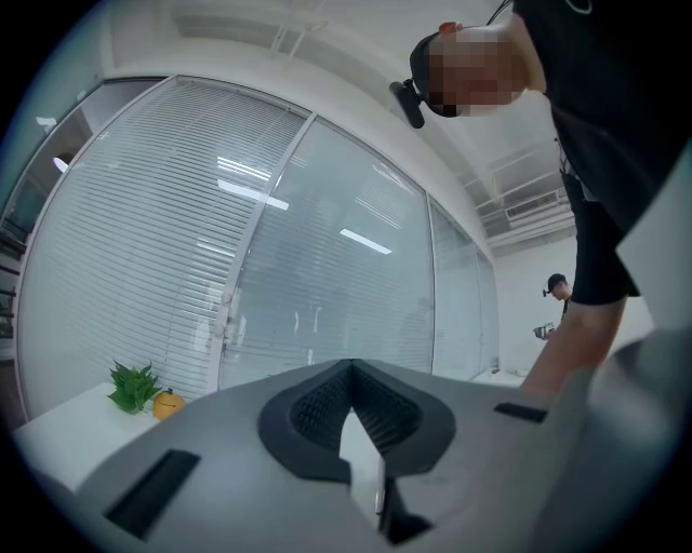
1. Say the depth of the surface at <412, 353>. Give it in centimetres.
Its depth is about 82.4 cm.
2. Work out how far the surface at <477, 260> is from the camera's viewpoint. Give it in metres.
1.851 m from the camera.
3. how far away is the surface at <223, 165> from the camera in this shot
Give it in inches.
Maybe 19.2 in.
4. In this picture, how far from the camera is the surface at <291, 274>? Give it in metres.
Approximately 0.569 m.
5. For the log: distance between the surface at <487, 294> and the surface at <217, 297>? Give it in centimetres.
278.1 cm
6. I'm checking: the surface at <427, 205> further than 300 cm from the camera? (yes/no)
No
